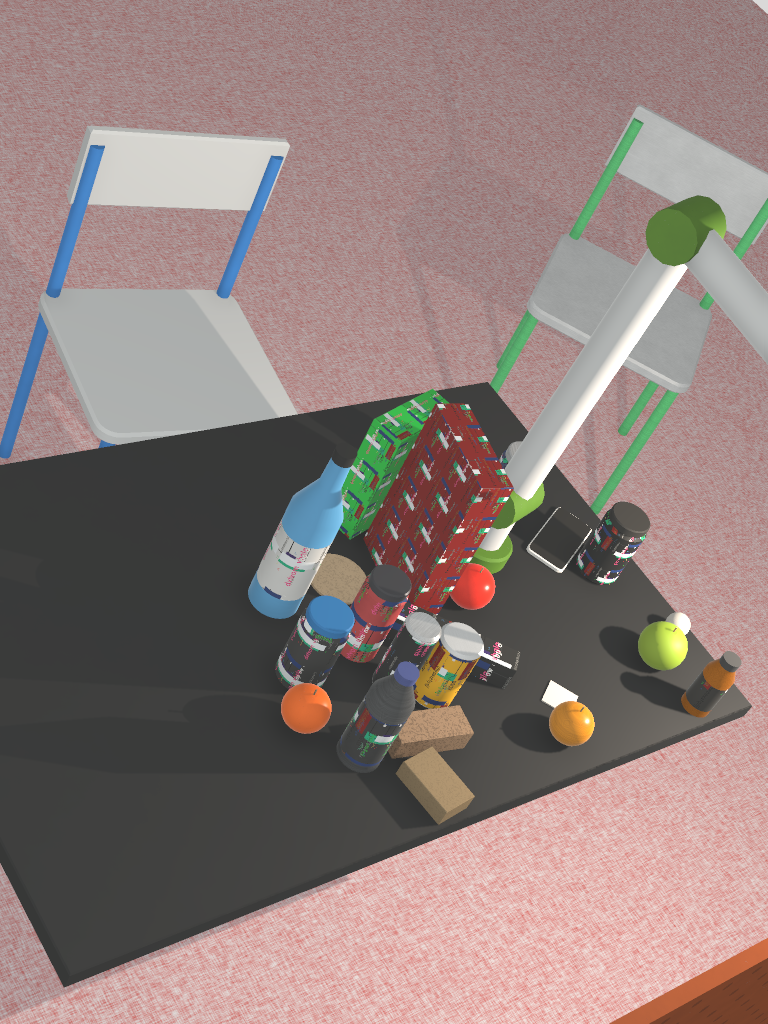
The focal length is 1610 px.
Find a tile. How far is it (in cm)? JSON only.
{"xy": [557, 695], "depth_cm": 236.9}
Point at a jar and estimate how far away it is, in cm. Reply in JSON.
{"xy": [613, 543], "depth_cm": 251.8}
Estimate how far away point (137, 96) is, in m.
4.70
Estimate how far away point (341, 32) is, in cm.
545.6
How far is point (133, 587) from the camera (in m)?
2.21
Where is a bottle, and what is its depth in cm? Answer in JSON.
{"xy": [302, 540], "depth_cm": 216.3}
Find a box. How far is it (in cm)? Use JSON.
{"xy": [440, 505], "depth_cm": 226.0}
